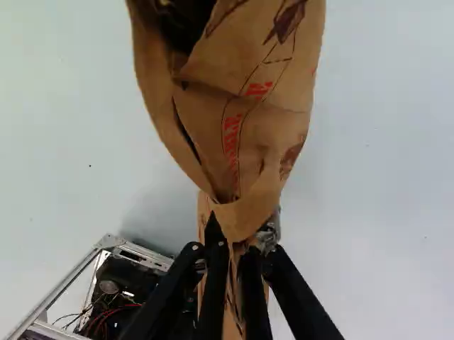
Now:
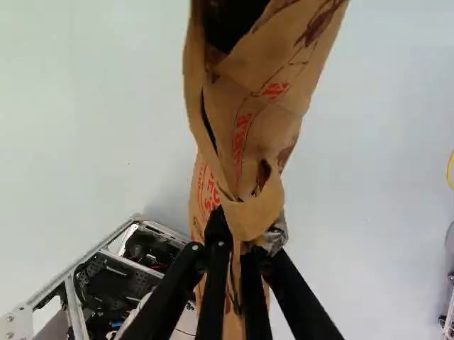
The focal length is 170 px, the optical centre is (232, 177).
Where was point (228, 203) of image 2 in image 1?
moved
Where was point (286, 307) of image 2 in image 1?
on the gripper
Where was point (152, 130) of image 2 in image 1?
[112, 115]
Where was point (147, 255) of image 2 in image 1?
[123, 292]
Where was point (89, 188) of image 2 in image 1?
[47, 197]
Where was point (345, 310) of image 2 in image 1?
[372, 330]
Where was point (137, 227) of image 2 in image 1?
[108, 253]
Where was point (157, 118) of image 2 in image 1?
[116, 95]
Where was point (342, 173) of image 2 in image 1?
[408, 176]
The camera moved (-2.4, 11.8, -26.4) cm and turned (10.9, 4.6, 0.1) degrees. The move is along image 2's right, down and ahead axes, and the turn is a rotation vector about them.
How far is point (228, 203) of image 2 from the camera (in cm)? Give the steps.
Same point in image 1: it moved, so can't triangulate
Depth by eye ~ 14.0 cm
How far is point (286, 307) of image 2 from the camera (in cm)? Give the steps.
Same point in image 1: it moves with the camera, so can't triangulate
Depth by eye ~ 10.1 cm
